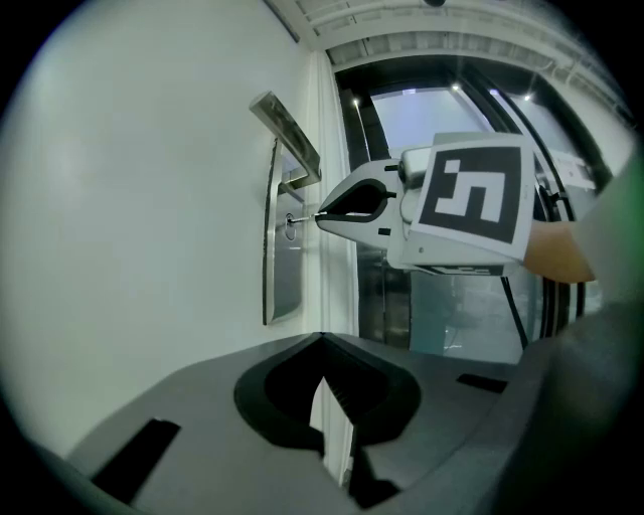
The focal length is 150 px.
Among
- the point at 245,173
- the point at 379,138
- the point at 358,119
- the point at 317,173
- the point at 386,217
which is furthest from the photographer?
the point at 379,138

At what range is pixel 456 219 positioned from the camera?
0.063m

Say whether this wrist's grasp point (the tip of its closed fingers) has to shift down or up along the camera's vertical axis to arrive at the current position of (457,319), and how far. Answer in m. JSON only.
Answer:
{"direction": "down", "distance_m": 0.183}

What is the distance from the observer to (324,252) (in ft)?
0.841

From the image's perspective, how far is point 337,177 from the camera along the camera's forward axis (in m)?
0.317

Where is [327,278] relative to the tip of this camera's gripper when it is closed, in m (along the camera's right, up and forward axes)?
(0.001, 0.019, 0.147)

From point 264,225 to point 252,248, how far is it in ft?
0.117

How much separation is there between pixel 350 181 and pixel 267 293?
0.161 meters

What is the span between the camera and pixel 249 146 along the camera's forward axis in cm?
15.2

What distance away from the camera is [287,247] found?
0.200 meters

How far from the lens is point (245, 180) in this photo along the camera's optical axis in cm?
15.1

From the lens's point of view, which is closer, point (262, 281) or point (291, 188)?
point (262, 281)

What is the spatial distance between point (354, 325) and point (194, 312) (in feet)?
0.980

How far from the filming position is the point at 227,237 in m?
0.132

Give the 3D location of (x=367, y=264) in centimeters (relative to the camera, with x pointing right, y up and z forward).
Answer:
(15.3, -2.1, 49.8)

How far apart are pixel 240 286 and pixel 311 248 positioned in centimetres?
12.8

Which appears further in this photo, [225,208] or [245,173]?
[245,173]

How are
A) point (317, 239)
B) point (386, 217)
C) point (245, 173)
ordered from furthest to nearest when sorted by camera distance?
1. point (317, 239)
2. point (245, 173)
3. point (386, 217)

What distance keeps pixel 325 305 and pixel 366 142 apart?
2.735 ft

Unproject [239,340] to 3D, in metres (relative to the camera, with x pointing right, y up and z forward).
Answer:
(-0.084, -0.085, 0.132)

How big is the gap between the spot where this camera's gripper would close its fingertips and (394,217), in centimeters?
10.4

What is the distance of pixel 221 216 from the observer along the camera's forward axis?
0.127 m

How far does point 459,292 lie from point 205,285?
0.717 m

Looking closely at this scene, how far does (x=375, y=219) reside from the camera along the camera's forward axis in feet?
0.445

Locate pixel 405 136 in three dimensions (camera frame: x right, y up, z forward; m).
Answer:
(0.418, 0.617, 0.589)

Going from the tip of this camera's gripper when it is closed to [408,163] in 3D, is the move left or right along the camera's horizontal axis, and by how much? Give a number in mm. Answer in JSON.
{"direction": "right", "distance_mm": 52}
